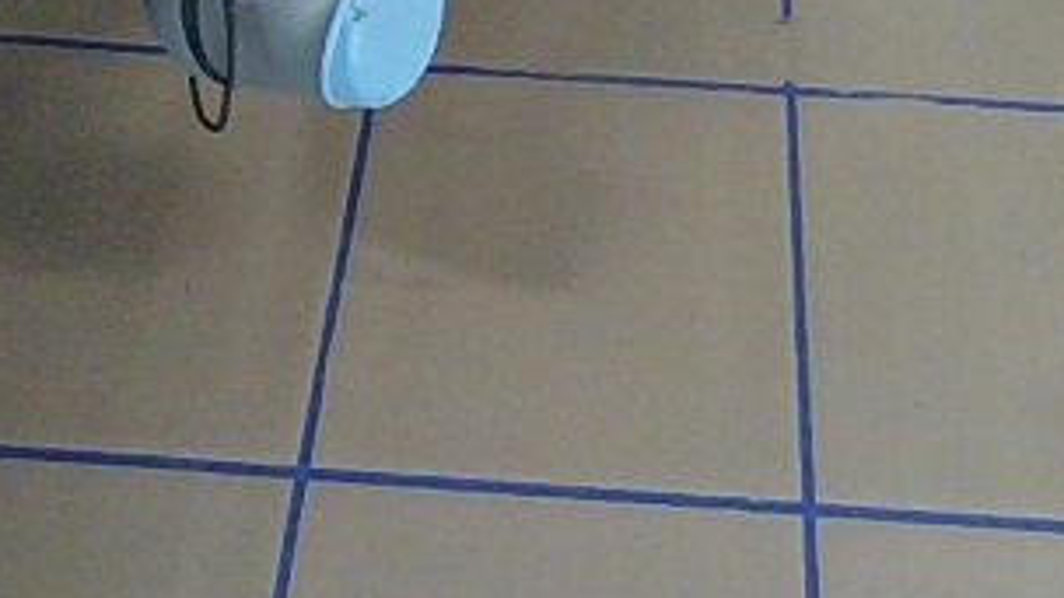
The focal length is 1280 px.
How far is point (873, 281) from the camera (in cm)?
111.8
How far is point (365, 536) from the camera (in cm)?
99.5
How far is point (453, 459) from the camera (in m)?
1.03
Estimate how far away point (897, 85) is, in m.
1.24
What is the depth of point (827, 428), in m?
1.04
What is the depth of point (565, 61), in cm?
125.5
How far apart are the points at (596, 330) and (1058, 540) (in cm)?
39.4
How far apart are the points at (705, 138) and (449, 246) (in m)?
0.26
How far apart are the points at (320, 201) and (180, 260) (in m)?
0.13
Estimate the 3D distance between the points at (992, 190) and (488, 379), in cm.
49.1
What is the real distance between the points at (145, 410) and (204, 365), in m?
0.06
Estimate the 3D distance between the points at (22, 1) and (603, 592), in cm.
81.0
